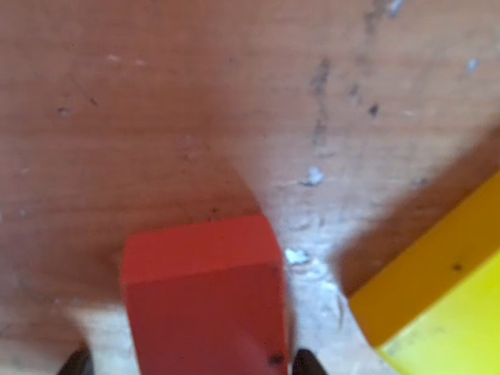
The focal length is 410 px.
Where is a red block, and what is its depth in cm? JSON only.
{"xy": [202, 276], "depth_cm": 7.1}
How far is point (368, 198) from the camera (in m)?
0.09
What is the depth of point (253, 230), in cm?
7.9
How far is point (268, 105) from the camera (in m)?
0.08
